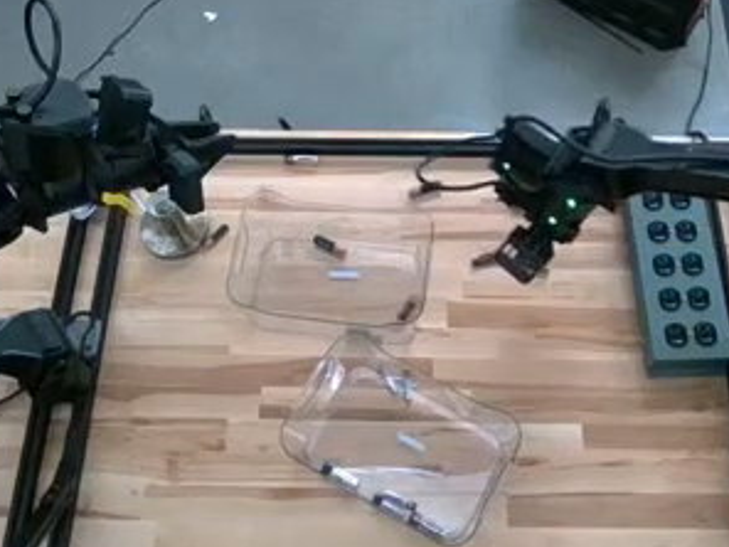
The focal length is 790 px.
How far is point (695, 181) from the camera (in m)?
0.745
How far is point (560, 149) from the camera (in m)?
0.849
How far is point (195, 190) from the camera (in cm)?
74.1
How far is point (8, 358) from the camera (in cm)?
88.4
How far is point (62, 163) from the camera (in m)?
0.693
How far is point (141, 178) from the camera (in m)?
0.773
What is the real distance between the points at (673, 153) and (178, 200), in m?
0.480
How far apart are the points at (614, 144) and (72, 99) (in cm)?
51.6
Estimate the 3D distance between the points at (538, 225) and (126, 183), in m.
0.482
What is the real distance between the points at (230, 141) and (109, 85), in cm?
13.3
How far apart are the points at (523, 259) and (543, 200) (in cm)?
7.5
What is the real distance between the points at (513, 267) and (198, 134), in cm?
39.5
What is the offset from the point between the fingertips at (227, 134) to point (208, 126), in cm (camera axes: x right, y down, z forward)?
-2.1, -0.8, -0.1
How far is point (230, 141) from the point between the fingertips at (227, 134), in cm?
2.4
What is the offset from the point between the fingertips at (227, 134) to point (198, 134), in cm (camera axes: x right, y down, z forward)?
-3.1, 0.0, -0.2
